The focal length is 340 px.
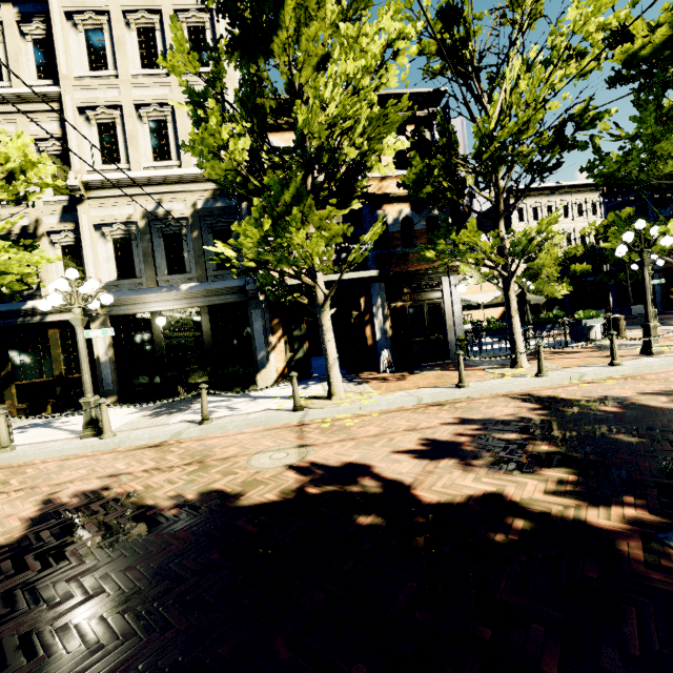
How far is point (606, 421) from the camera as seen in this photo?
5.14 meters

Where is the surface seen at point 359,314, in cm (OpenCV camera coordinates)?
(83, -79, 1240)

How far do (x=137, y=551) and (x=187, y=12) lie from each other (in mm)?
15428

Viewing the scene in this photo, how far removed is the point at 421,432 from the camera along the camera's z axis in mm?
5598

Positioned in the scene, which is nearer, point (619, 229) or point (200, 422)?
point (200, 422)

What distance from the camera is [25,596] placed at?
2.77 m

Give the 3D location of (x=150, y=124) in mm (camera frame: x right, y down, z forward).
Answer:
(-6153, -7025, 11156)

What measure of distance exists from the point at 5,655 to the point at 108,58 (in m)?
15.1

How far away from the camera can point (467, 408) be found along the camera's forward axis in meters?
6.68

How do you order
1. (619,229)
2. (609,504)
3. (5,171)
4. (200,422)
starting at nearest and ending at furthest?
(609,504), (200,422), (5,171), (619,229)

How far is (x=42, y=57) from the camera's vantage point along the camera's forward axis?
1105 cm

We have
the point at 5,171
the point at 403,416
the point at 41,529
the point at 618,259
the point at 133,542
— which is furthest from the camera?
the point at 618,259

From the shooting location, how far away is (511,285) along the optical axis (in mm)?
9320

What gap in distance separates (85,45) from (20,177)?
601cm

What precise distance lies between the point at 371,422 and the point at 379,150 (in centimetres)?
656

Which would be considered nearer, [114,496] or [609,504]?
[609,504]

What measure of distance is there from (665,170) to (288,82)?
396 inches

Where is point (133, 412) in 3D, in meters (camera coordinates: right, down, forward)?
(-5.83, 2.19, 9.65)

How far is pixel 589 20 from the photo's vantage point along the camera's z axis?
23.5 ft

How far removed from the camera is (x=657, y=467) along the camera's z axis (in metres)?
3.63

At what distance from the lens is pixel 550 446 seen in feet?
14.7

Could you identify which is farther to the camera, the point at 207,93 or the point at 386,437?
the point at 207,93

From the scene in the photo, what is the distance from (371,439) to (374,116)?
21.3ft
